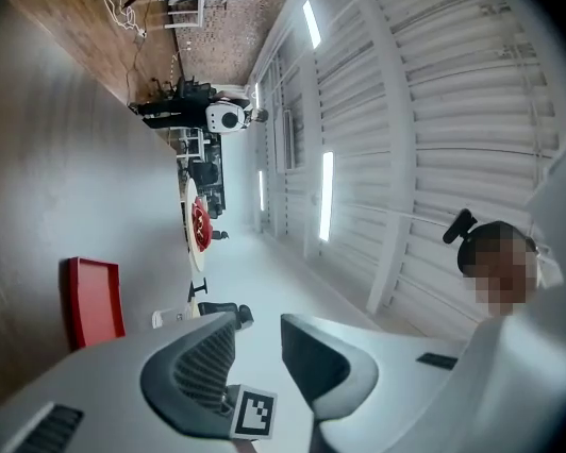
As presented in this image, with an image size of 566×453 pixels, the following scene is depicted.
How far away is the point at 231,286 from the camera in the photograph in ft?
9.419

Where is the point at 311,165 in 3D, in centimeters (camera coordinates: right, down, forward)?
(58.7, -123.6, 319.5)

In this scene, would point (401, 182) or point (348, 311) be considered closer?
point (401, 182)

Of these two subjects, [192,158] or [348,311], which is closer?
[348,311]

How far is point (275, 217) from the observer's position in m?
5.245

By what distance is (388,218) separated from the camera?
1783mm

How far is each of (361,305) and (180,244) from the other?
2.504m

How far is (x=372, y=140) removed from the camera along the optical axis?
2.138m

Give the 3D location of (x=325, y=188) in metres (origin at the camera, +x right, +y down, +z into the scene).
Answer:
(0.613, -0.546, 2.320)

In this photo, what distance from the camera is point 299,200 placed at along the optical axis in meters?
4.350

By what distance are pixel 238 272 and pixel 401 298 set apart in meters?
3.018

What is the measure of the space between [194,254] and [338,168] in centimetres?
275.4

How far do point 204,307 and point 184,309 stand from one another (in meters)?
1.953

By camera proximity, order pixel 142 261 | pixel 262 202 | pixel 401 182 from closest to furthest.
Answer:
pixel 142 261, pixel 401 182, pixel 262 202

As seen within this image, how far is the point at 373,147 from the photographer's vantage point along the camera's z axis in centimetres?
214.5

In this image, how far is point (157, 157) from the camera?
52.4 centimetres

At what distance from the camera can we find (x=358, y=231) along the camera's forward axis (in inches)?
104.49
